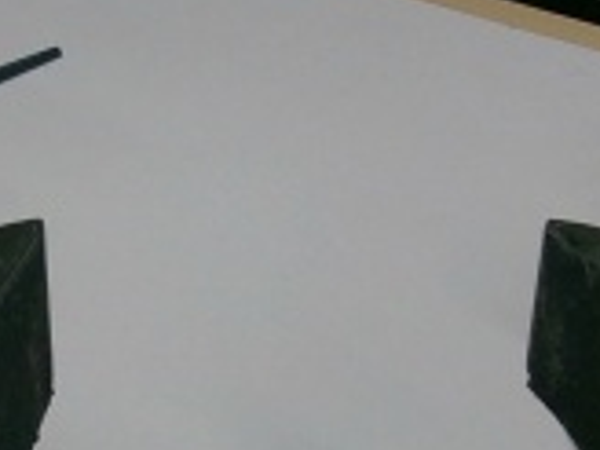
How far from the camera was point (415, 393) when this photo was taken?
241mm

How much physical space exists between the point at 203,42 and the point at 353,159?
5.40 inches

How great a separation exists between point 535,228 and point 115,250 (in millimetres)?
161

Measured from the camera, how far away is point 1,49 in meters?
0.410

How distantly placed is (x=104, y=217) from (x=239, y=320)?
75mm

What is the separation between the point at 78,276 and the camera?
0.269m

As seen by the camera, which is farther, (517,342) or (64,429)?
(517,342)

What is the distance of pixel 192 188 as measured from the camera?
1.043 feet

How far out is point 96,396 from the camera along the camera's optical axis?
0.745 ft

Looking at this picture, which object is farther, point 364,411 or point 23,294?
point 364,411

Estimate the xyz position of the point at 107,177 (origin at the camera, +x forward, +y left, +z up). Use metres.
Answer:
(0.319, 0.079, 0.019)

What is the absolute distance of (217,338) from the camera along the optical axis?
9.90 inches

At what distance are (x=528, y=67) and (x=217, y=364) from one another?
27.8 cm

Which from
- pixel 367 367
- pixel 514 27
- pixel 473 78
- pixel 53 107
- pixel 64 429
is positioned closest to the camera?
pixel 64 429

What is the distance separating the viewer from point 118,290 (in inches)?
10.43

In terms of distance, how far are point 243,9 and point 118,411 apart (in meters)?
0.317

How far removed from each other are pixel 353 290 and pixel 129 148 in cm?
12.4

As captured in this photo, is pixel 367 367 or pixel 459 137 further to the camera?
pixel 459 137

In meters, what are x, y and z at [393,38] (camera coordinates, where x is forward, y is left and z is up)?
(0.459, -0.052, 0.106)

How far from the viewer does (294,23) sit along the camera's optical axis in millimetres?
468

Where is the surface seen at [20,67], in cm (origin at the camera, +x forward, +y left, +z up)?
(38.9, 14.1, 7.9)

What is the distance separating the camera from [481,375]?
9.84 inches

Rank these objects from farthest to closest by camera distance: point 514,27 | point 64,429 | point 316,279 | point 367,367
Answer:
point 514,27 > point 316,279 > point 367,367 > point 64,429
